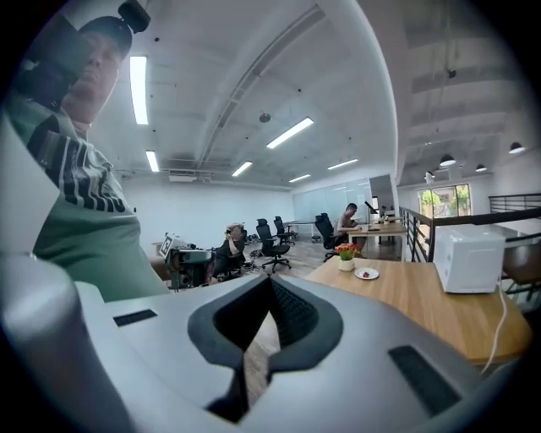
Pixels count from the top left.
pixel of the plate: (373, 271)
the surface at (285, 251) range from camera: 265 cm
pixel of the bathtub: not in the image
